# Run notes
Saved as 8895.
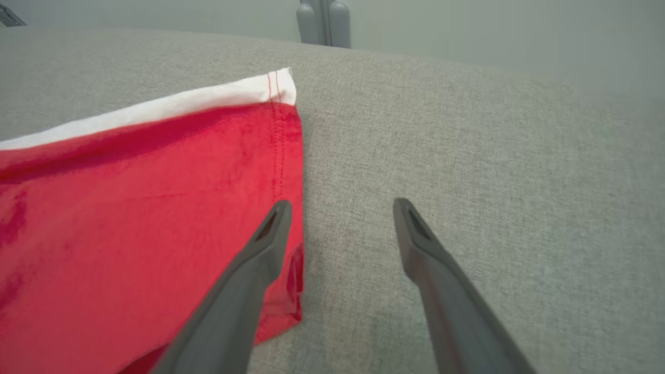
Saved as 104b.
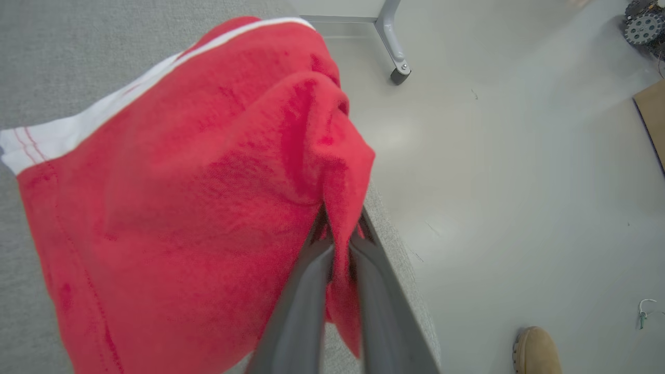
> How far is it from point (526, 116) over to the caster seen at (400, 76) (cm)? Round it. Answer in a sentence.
Taking depth into account, point (526, 116) and the caster seen at (400, 76) are 66 cm apart.
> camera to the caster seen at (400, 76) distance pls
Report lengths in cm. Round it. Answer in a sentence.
The caster seen at (400, 76) is at a depth of 78 cm.
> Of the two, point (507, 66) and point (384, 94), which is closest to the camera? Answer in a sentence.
When point (507, 66) and point (384, 94) are compared by distance to the camera, the closer is point (384, 94).
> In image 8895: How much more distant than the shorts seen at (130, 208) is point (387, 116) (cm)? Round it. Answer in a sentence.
The distance from the camera to point (387, 116) exceeds that to the shorts seen at (130, 208) by 4 cm.
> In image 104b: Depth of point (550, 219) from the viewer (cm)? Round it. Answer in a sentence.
The z-distance from the camera to point (550, 219) is 87 cm.
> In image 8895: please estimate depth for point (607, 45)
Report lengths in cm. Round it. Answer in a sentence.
The camera is separated from point (607, 45) by 40 cm.
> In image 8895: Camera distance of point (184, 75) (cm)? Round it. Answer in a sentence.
In camera coordinates, point (184, 75) has a depth of 22 cm.
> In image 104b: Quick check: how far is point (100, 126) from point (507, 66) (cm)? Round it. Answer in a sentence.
In the real scene, point (100, 126) and point (507, 66) are separated by 143 cm, point to point.
